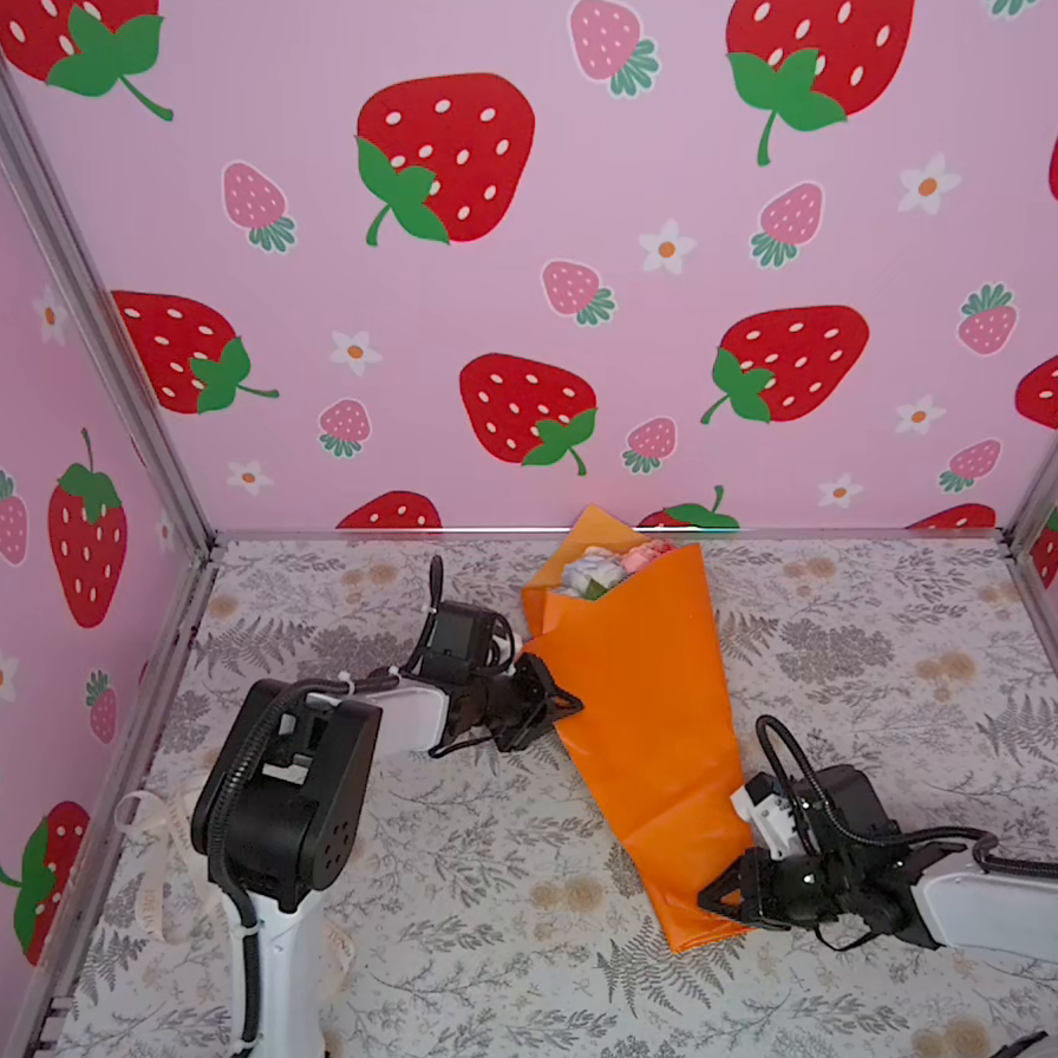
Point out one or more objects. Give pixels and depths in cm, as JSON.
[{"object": "cream ribbon string", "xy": [163, 910], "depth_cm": 86.3}]
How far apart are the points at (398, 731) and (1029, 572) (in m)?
1.004
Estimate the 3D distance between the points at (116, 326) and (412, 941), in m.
0.773
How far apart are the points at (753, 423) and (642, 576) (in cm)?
25.8
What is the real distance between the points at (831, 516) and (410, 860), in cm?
76.4
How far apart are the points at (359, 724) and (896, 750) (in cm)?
69.4
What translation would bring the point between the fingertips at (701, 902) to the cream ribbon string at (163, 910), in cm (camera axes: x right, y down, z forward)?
-54.3, 0.1, -2.1
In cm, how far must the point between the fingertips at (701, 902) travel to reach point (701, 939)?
3.5
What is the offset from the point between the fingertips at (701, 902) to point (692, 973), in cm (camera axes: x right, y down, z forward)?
-1.4, 6.0, -3.0
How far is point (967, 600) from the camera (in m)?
1.168
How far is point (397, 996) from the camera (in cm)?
84.2
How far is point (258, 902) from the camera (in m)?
0.572
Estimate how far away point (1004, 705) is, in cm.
106.3
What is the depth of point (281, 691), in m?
0.595
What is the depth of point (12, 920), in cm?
86.2
